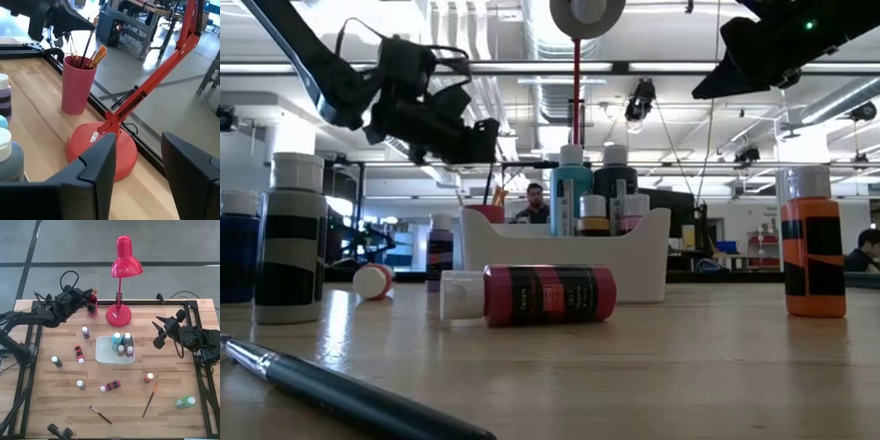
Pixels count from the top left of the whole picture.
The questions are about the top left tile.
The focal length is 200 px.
[request] Who is nearer to the camera, the cup at column 78, row 87 or point column 30, row 52?
(A) point column 30, row 52
(B) the cup at column 78, row 87
[reply] B
[request] How far does point column 212, row 140 lie from the point of view of this shot?
(A) 135.1 cm
(B) 299.3 cm
(C) 90.7 cm
(D) 201.0 cm
[reply] D
[request] how far away is point column 120, row 179 from the camera in this shot
(A) 54.1 cm
(B) 37.4 cm
[reply] B
[request] Could you tell me how far apart point column 120, row 179 and the cup at column 78, row 87 really are?
(A) 21.9 cm
(B) 57.7 cm
(C) 35.5 cm
[reply] A
[request] How far is point column 185, row 81 beyond point column 91, row 164 as seen from the camera?
(A) 308.9 cm
(B) 215.2 cm
[reply] A
[request] Work out how far point column 121, row 74 is from the camera's viewpoint.
(A) 723.6 cm
(B) 1163.0 cm
(C) 450.2 cm
(D) 280.1 cm
[reply] D
